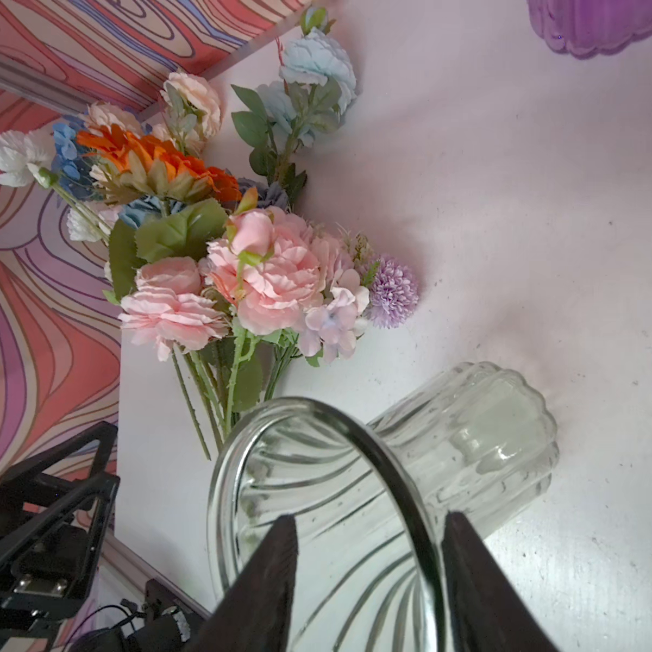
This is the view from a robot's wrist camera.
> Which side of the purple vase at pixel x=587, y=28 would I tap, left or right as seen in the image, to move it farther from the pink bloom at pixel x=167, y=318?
left
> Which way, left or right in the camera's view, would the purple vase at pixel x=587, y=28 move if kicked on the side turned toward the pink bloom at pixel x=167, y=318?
right
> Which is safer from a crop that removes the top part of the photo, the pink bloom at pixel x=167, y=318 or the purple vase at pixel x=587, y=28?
the pink bloom
